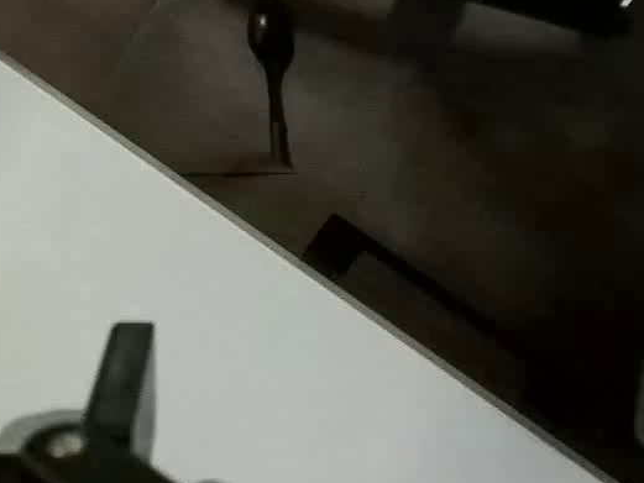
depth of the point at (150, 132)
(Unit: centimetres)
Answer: 151.4
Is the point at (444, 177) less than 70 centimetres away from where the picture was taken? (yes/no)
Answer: no
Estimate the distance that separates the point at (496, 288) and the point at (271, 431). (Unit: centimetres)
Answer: 95.2
